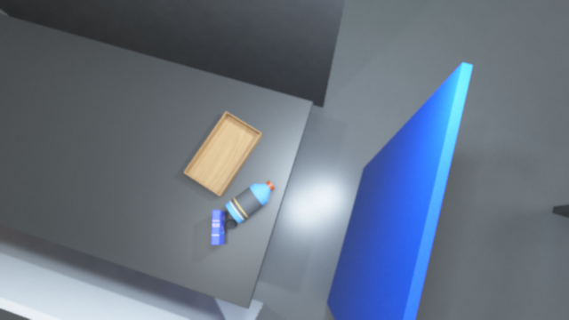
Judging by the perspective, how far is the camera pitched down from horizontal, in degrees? About 78°.
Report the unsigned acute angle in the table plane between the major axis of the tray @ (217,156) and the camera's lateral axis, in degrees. About 58°.
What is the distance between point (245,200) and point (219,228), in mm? About 107 millimetres.
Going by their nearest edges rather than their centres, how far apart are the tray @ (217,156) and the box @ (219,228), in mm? About 46 millimetres.
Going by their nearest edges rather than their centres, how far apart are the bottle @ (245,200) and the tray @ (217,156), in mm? About 32 millimetres.
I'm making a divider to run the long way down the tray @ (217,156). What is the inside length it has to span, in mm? About 224 millimetres.
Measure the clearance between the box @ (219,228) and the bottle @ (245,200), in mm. About 20 millimetres.
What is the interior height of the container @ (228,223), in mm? About 20 millimetres.
